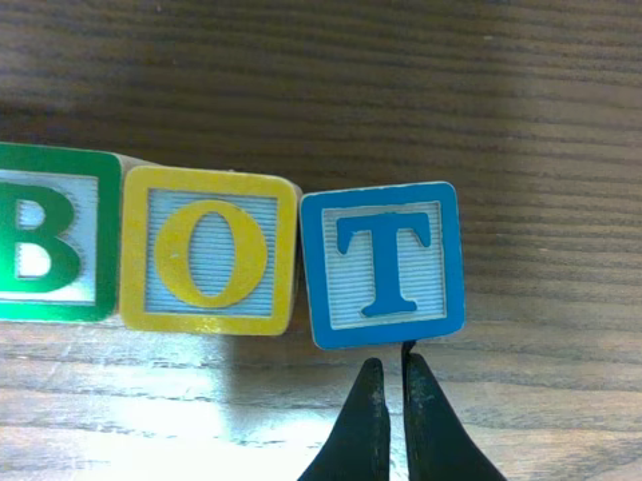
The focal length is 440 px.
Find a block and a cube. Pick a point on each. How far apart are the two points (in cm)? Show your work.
Block: at (381, 231), depth ≈ 8.2 cm
Cube: at (39, 191), depth ≈ 7.2 cm
Gap across the image ≈ 5.8 cm
Depth gap = 8.2 − 7.2 = 1.0 cm
Straight-line distance = √(gap across the image² + depth gap²) = √(5.8² + 1.0²) = 5.9 cm
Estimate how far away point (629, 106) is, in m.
0.118
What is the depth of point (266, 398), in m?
0.111
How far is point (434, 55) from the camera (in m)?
0.109
